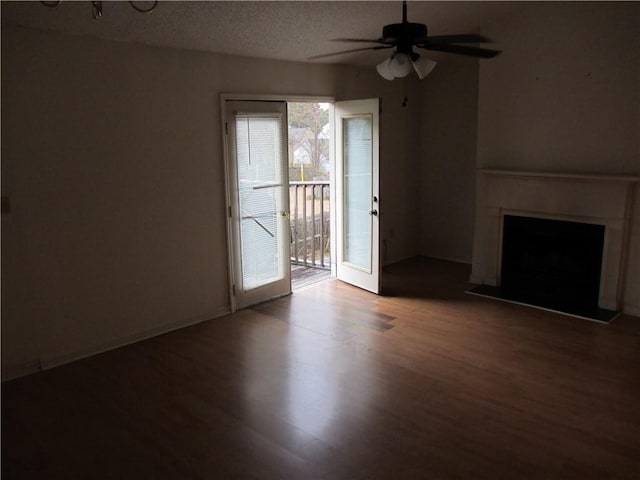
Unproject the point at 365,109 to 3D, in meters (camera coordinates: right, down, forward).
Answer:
(0.46, -1.32, 5.49)

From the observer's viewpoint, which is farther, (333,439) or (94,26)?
(94,26)

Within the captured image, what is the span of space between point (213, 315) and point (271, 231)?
1.03 meters

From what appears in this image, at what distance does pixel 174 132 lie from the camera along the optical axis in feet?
15.0

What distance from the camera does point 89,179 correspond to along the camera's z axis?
406cm

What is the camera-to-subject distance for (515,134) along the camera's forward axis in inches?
215

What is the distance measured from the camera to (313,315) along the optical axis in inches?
203

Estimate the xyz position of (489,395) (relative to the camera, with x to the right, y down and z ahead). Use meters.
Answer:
(1.11, 1.02, 3.56)

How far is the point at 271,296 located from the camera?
5.62 metres

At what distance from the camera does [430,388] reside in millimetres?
3664

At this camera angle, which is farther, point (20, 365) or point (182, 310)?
point (182, 310)

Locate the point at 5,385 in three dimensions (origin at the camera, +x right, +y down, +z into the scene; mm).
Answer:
(-2193, 1015, 3779)

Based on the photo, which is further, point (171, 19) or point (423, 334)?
point (423, 334)

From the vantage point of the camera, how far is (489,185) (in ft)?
18.7

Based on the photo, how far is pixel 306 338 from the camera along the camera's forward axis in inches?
180

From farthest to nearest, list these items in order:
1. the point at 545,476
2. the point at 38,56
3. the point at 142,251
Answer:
the point at 142,251
the point at 38,56
the point at 545,476

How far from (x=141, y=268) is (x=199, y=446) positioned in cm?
188

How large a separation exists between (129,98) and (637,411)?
163 inches

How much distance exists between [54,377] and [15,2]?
2.49m

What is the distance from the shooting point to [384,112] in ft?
21.9

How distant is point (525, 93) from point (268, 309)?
3.29 metres

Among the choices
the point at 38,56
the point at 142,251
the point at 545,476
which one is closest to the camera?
the point at 545,476

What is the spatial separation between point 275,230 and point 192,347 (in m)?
1.61
